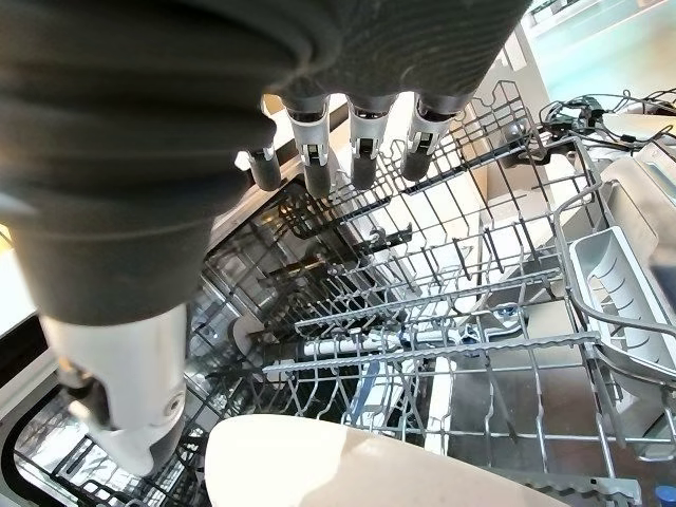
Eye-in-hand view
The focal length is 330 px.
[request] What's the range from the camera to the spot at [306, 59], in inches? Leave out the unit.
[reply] 2.5
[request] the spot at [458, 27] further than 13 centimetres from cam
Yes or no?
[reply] no
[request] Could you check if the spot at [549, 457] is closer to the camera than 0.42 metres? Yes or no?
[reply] yes
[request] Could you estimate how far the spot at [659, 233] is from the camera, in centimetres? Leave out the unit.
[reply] 29.0
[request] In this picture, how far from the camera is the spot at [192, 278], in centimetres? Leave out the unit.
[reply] 6.7
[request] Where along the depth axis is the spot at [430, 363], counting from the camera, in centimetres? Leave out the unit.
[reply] 32.8
